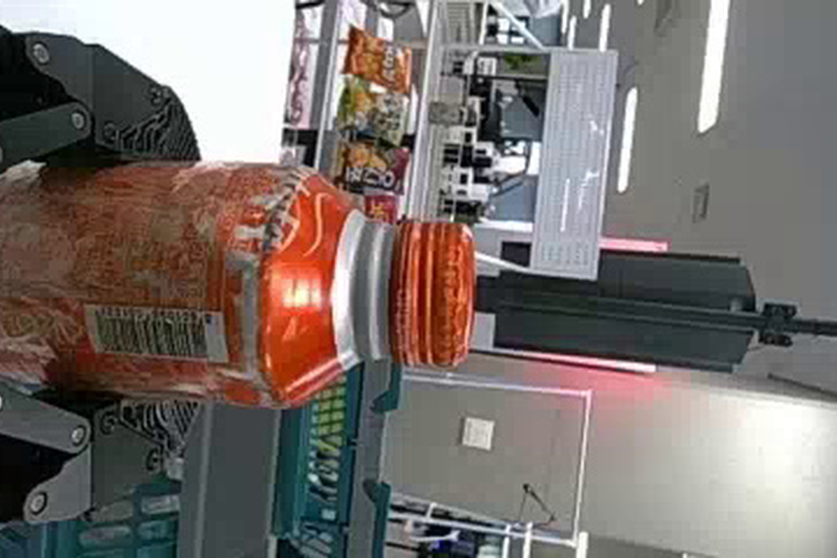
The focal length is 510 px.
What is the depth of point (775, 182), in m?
2.881
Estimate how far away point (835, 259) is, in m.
2.333
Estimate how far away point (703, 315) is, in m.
1.370
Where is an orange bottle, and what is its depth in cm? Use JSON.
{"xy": [173, 280], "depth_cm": 12.2}
